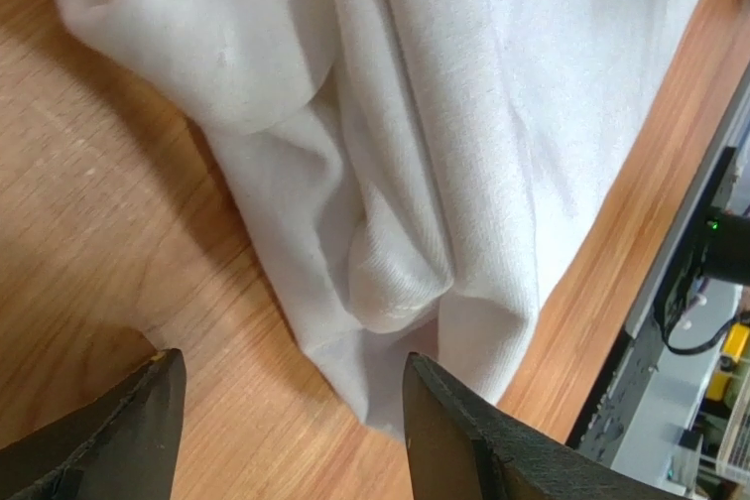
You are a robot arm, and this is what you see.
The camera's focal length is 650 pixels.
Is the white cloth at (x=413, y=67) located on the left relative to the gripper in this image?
no
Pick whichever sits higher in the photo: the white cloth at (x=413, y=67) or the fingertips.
the white cloth at (x=413, y=67)
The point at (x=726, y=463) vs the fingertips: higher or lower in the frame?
lower
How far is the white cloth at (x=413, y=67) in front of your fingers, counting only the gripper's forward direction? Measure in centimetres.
1.3 centimetres
